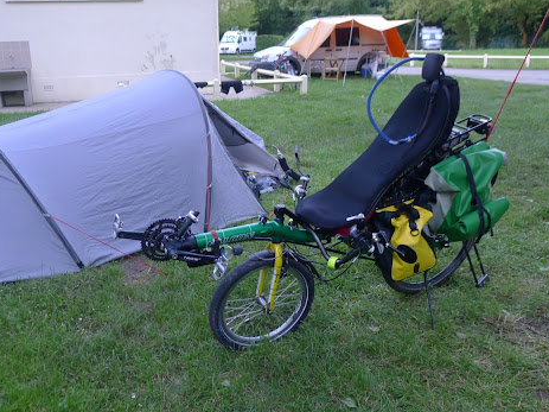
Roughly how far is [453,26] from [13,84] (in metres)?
33.9

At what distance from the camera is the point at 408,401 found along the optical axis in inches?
104

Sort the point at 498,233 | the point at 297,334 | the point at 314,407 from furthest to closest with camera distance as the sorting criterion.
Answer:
the point at 498,233 → the point at 297,334 → the point at 314,407

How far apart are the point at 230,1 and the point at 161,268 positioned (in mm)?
27757

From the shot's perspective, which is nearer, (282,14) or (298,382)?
(298,382)

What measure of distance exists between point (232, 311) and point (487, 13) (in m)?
37.9

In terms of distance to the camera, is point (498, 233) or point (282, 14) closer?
point (498, 233)

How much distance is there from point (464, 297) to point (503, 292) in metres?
0.28

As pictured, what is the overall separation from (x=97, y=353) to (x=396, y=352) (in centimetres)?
170

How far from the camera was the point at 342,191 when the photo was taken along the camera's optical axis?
10.7 feet

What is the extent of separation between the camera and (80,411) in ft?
8.17

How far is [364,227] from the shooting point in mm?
3032

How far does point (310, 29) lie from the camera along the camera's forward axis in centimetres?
1668

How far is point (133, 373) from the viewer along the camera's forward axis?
9.16ft

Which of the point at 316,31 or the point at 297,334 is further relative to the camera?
the point at 316,31

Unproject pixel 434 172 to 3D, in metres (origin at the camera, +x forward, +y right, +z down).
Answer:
(3.09, 0.91, -0.19)

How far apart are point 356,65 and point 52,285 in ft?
48.0

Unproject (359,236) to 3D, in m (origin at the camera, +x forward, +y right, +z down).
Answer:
(2.97, 0.47, 0.17)

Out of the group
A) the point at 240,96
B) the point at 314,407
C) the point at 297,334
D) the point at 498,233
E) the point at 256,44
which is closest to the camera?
the point at 314,407

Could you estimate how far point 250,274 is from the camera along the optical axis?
9.63 ft

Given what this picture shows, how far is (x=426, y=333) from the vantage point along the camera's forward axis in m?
3.20

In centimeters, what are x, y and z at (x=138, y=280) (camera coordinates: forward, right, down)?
(381, -100, 55)

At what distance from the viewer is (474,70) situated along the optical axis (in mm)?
19721
